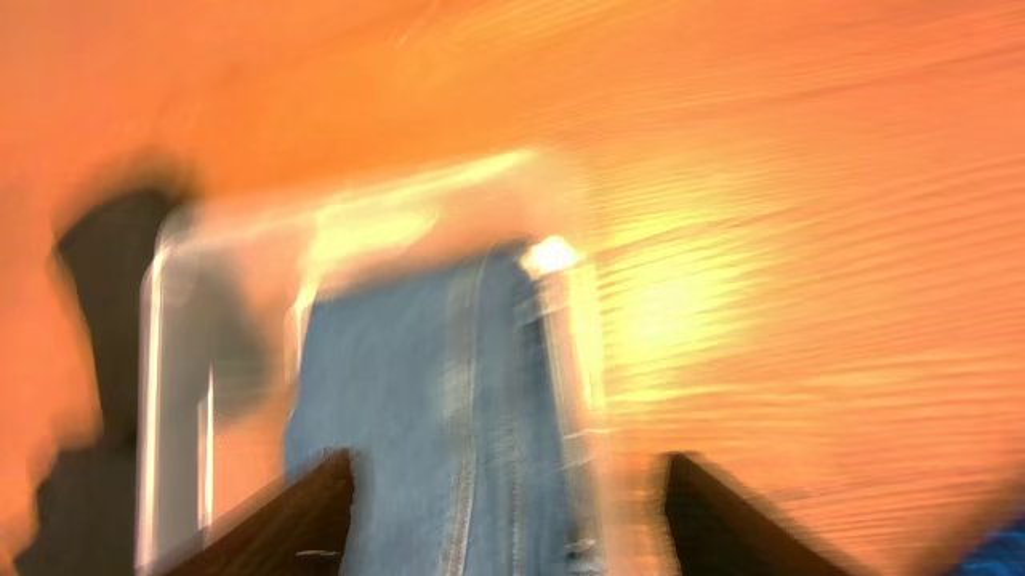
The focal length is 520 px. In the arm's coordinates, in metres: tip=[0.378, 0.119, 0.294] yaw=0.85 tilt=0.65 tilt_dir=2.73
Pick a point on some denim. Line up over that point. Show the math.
Denim: pixel (425, 375)
Going straight down, the gripper lands at: (602, 405)
Error right in the image ≈ -0.119 m
Error up in the image ≈ 0.022 m
Image right, in the arm's axes = (cos(yaw), sin(yaw)) = (cos(0.85), sin(0.85)) = (0.660, 0.751)
Image up, in the arm's axes = (-sin(yaw), cos(yaw)) = (-0.751, 0.660)
Move = error right × image right + error up × image up = -0.119 × (0.660, 0.751) + 0.022 × (-0.751, 0.660) = (-0.095, -0.075) m
Goal = tip + move = (0.378, 0.119) + (-0.095, -0.075) = (0.283, 0.044) m
Length of the move = √((-0.095)² + (-0.075)²) = 0.121 m
Lined up already (within 0.02 m)? 0.121 ≥ 0.02, so no
